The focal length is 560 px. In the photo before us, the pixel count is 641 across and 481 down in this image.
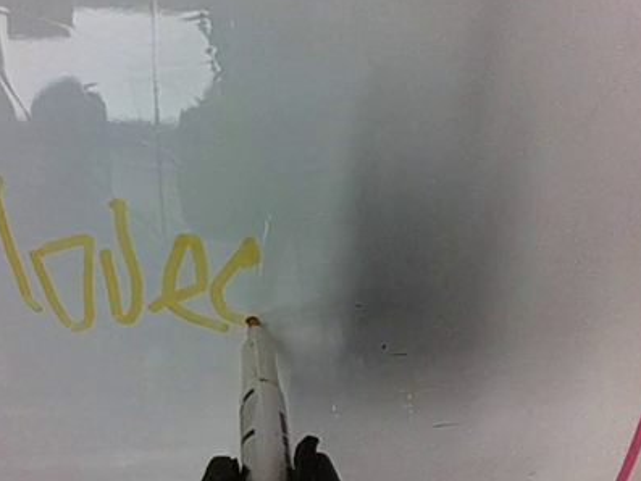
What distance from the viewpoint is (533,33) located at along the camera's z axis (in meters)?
0.13

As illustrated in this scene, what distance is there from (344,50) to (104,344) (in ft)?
0.36

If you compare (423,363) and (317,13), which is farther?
(423,363)

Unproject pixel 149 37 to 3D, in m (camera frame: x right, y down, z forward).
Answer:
(-0.041, -0.049, 0.123)

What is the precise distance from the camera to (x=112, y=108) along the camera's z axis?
130 mm

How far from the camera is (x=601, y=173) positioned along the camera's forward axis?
0.15 m

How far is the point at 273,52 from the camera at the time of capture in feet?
0.42

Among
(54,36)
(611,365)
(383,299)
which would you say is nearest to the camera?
(54,36)

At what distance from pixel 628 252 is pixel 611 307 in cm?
2.0

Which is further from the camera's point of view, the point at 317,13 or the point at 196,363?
the point at 196,363

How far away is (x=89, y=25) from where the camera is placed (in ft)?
0.40

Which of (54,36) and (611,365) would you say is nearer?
(54,36)

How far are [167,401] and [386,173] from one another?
9.8 centimetres

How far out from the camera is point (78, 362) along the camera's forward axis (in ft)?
0.53

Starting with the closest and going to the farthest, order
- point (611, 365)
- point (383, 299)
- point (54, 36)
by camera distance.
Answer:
point (54, 36) → point (383, 299) → point (611, 365)

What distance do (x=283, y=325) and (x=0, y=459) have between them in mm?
127

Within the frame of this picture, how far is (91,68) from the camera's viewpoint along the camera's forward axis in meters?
0.12

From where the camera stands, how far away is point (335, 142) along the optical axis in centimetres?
13.8

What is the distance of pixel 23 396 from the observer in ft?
0.54

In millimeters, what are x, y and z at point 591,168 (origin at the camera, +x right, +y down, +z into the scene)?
(78, -19, 147)

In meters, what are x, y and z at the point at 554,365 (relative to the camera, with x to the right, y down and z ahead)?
(0.079, 0.043, 0.175)

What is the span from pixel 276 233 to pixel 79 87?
0.06 metres
